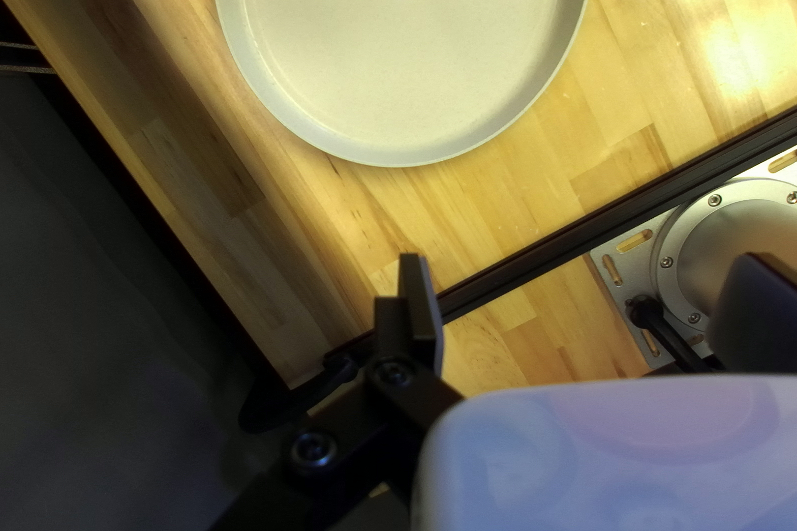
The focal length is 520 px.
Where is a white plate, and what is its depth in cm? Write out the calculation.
Location: (395, 80)
Endpoints: (248, 83), (547, 83)
Apparent size = 547 - 248 = 299 px
True size ~ 21.2 cm
Distance from the camera = focal length * true size / apparent size = 520 * 21.2 / 299 = 36.9 cm
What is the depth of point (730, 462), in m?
0.07
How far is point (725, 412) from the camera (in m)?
0.07
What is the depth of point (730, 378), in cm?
8.0
